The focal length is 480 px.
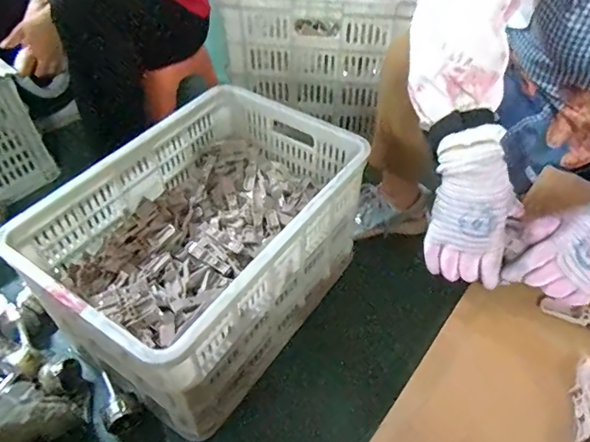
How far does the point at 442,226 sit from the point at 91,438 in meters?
0.67

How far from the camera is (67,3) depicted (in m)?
1.07

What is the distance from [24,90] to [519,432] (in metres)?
1.26

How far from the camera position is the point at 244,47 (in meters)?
1.22

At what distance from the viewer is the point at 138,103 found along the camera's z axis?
1400mm

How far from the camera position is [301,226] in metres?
0.76

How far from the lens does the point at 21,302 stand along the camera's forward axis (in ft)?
3.18

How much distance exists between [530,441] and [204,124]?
31.88 inches

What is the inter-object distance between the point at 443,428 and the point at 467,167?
28.4cm

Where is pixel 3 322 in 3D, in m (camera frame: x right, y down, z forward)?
(-0.569, 0.200, 0.939)

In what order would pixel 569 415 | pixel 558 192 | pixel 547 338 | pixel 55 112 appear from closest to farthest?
pixel 569 415, pixel 547 338, pixel 558 192, pixel 55 112

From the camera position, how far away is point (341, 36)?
1.14m

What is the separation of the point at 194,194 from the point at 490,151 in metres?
0.63

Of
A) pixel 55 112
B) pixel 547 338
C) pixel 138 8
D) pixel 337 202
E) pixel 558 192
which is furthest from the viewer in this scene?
pixel 55 112

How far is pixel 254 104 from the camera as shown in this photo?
3.284ft

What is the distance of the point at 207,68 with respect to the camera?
4.574 feet

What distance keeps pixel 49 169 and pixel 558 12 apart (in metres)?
1.24

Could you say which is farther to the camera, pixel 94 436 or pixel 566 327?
pixel 94 436

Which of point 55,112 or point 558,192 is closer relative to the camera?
point 558,192

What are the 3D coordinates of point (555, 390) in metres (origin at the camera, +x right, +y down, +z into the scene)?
(0.283, 0.184, 0.501)

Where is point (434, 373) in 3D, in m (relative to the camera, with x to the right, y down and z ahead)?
(0.155, 0.169, 0.516)

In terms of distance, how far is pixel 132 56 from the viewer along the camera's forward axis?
1276 millimetres

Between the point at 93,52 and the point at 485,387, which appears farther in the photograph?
the point at 93,52
